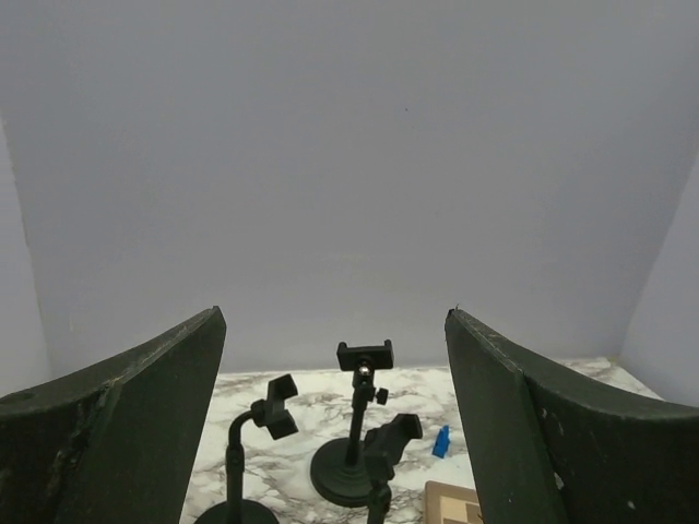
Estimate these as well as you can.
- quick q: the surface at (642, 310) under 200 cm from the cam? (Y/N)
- Y
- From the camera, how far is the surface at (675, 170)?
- 85.9 cm
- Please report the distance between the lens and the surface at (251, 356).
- 80.3 cm
